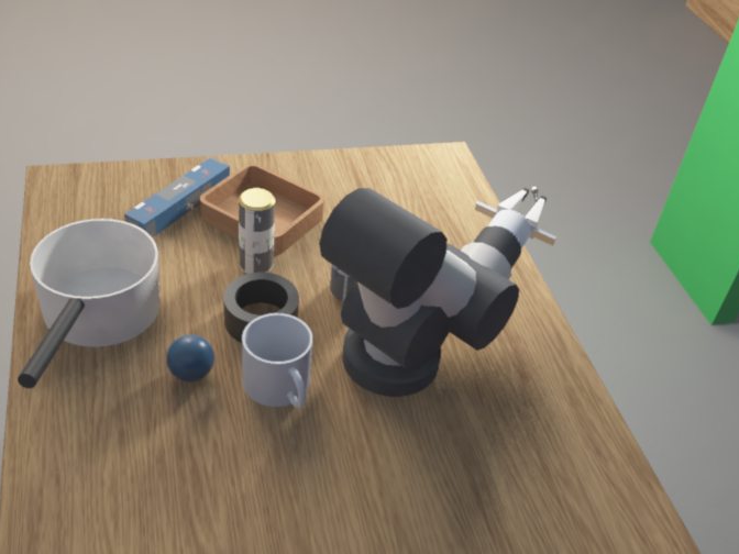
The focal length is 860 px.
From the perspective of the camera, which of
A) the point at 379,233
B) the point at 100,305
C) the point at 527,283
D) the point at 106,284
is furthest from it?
the point at 527,283

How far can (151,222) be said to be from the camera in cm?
136.8

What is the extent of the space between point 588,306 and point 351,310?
1.38 m

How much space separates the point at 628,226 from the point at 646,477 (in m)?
1.67

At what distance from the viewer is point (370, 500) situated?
3.474 feet

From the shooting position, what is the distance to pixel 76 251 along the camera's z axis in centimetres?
127.9

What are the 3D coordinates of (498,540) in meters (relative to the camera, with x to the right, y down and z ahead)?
(0.155, 0.315, 1.035)

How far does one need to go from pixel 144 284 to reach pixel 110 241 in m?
0.14

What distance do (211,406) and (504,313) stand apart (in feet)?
1.36

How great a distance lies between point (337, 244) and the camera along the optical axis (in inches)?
40.15

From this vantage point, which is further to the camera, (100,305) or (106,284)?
(106,284)

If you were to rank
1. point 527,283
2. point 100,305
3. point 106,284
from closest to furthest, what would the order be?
point 100,305 → point 106,284 → point 527,283

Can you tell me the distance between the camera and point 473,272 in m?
1.16

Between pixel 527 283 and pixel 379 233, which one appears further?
pixel 527 283

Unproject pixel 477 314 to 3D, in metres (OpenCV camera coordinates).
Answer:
(0.142, 0.050, 1.135)

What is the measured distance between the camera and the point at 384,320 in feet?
3.65

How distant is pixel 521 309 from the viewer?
134.6 cm

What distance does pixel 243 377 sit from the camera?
3.806 ft

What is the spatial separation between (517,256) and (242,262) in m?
0.42

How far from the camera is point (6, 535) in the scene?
0.98 m

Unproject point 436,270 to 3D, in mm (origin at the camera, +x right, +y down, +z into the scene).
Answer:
(81, -7, 1054)

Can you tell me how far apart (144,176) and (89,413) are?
0.53m
